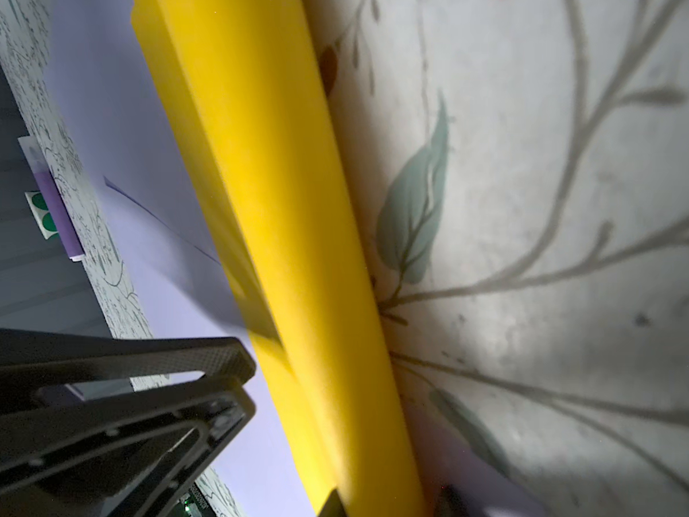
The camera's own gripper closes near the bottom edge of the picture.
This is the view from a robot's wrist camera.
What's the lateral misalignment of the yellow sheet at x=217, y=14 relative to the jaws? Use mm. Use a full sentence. The TCP must translate sideways to align with the yellow sheet at x=217, y=14, by 29 millimeters left.
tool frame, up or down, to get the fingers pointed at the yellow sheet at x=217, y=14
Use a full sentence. In the gripper frame, the vertical direction toward the yellow sheet at x=217, y=14 is up.
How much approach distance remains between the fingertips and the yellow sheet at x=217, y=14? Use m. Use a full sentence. The remaining forward travel before the fingers are even with the yellow sheet at x=217, y=14 is 0.009 meters.
